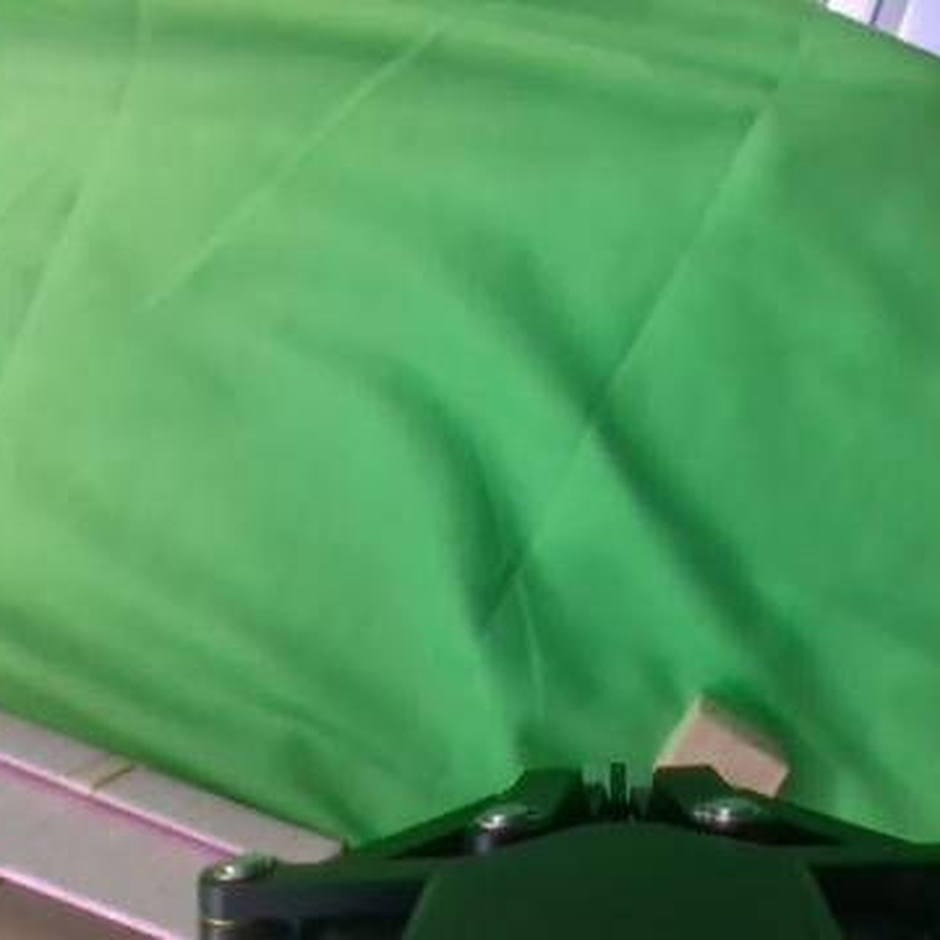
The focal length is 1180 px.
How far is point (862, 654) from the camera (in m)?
0.358
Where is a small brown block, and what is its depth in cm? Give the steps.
Position in the image: (716, 742)
Edge pixels: (677, 728), (782, 781)
Size in pixels = sqrt((782 - 677)^2 + (781 - 728)^2) = 118 px
Physical size ≈ 3.3 cm
Distance from the camera = focal length * physical size / size in pixels = 1180 * 3.3 / 118 = 33.0 cm
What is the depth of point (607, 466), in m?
0.363
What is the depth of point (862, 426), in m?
0.359
